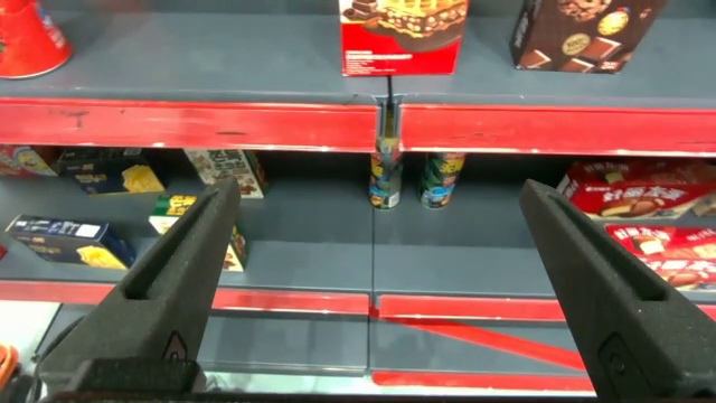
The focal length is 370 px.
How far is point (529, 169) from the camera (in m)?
0.83
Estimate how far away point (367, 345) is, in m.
1.01
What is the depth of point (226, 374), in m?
1.04
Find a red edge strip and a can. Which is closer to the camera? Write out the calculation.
Red edge strip: at (386, 378), depth ≈ 100.3 cm
Can: at (443, 163), depth ≈ 66.7 cm
Depths: 66.7 < 100.3
Closer: can
